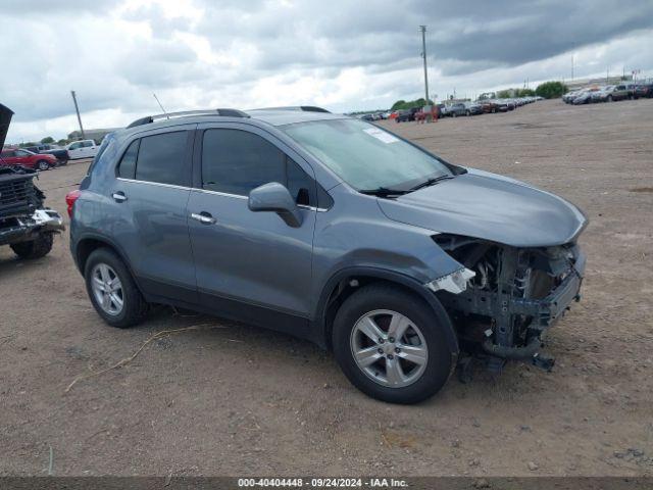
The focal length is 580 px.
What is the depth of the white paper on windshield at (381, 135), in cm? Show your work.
Opposite edges: (367, 128), (395, 142)
Real size ≈ 26.6 cm
Size in the image = sqrt((395 - 367)^2 + (142 - 128)^2) = 31 px
Distance = focal length * real size / size in the image = 580 * 26.6 / 31 = 497.7 cm
